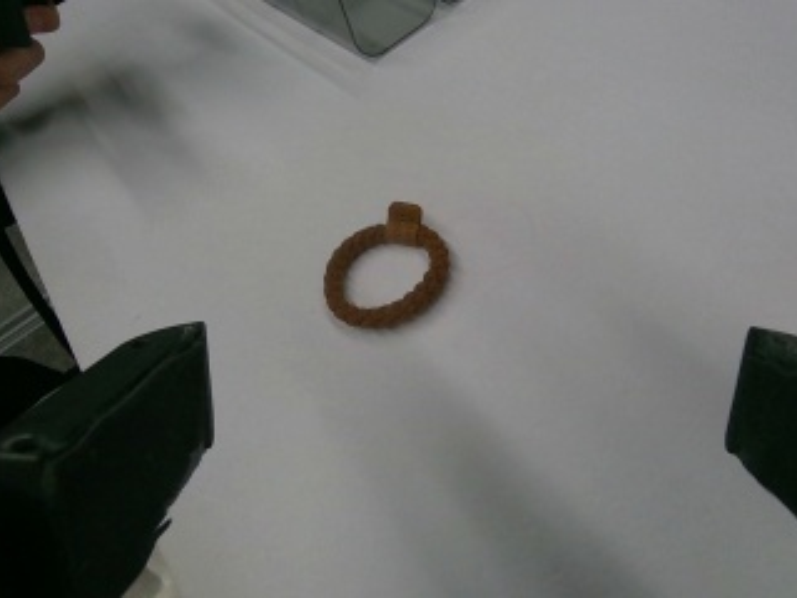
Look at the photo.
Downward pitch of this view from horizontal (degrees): 54 degrees
